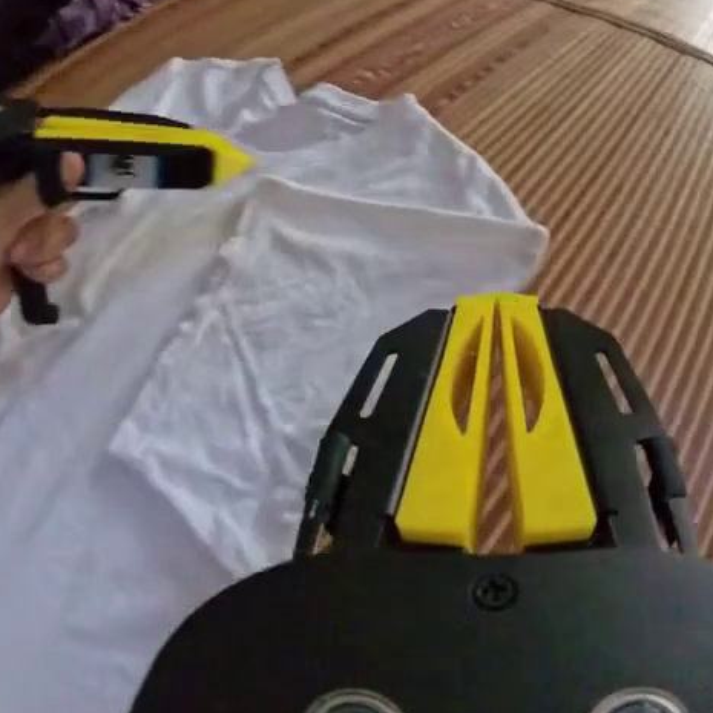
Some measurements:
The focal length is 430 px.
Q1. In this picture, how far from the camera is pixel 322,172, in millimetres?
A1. About 453 millimetres

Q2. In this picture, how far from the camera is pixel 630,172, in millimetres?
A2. About 374 millimetres

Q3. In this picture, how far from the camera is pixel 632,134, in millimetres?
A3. About 396 millimetres

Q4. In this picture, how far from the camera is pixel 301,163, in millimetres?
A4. About 472 millimetres

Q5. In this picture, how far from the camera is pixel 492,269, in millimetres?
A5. About 361 millimetres

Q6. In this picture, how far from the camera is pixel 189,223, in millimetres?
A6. About 478 millimetres

